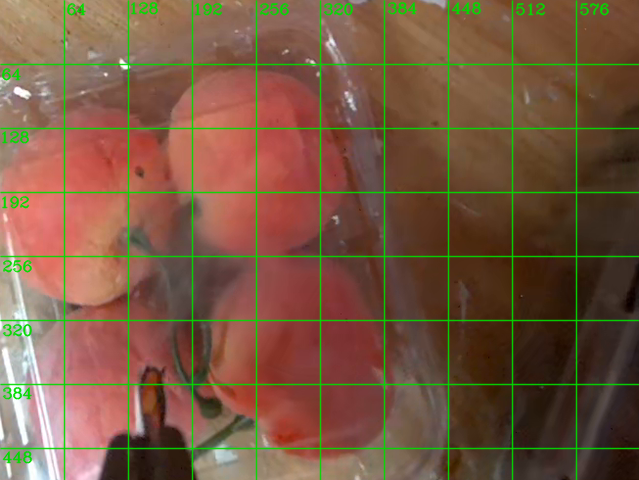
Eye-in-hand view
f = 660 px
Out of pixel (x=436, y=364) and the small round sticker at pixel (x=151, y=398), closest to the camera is the small round sticker at pixel (x=151, y=398).
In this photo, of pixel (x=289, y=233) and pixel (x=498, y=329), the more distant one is pixel (x=498, y=329).
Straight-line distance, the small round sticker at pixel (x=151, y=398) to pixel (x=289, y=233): 4.5 centimeters.
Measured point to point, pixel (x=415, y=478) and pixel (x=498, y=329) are 4.3 centimeters apart.
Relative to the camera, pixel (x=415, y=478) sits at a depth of 20.0 centimeters.
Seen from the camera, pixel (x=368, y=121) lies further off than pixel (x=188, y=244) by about 4.1 centimeters.
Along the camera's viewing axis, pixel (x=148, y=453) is 9.2 centimeters out.
